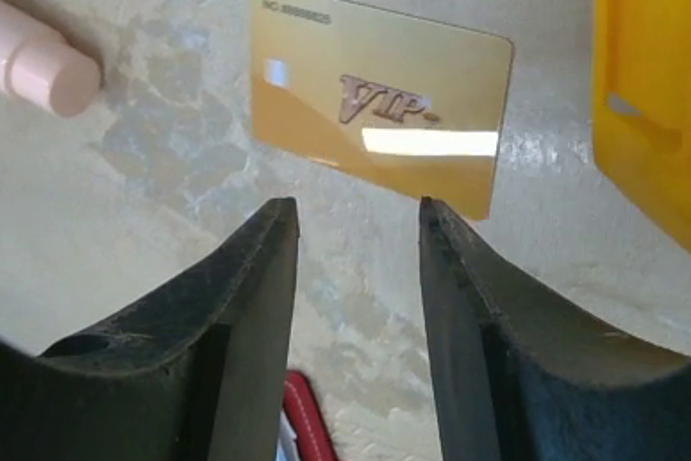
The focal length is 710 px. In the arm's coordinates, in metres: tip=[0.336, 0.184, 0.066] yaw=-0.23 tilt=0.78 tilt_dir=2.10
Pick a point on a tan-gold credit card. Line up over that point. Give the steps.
Tan-gold credit card: at (388, 97)
Spot straight below the gripper: (467, 142)
Gap right in the picture ≈ -0.025 m
Gap up in the picture ≈ 0.010 m
Picture right, in the arm's axes = (cos(yaw), sin(yaw)) = (cos(-0.23), sin(-0.23)) = (0.974, -0.228)
Picture up, in the arm's axes = (-sin(yaw), cos(yaw)) = (0.228, 0.974)
Move = gap right * picture right + gap up * picture up = -0.025 * (0.974, -0.228) + 0.010 * (0.228, 0.974) = (-0.022, 0.015) m
Goal = tip + move = (0.336, 0.184) + (-0.022, 0.015) = (0.314, 0.199) m
Length of the move = sqrt((-0.022)^2 + 0.015^2) = 0.027 m
Lined up before moving (within 0.02 m)? 0.027 >= 0.02, so no
